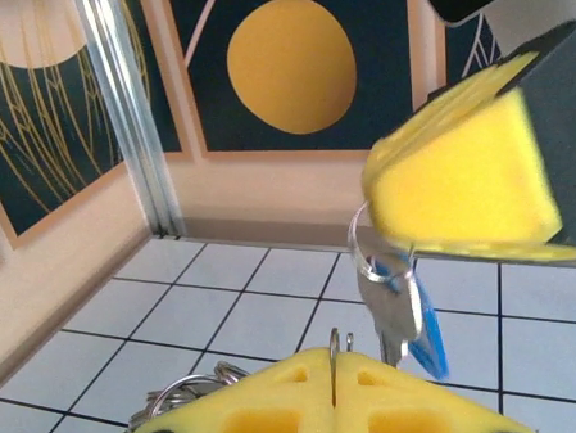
Q1. I need the depth offset of the spot at pixel <159, 393> relative to the key at <395, 305>, please.
A1. 38.4 cm

Q2. How far away from the viewer does the spot at pixel <50, 136> sit?
A2. 64.8 cm

Q3. At what distance from the camera does the spot at pixel <445, 334> appear?
A3. 51.7 cm

Q4. How far does the spot at pixel <117, 284> lie from the point of view of this shot?
A4. 69.5 cm

Q5. how much further back is the spot at pixel <139, 195> compared to the spot at pixel <168, 287>
A5. 14.1 cm

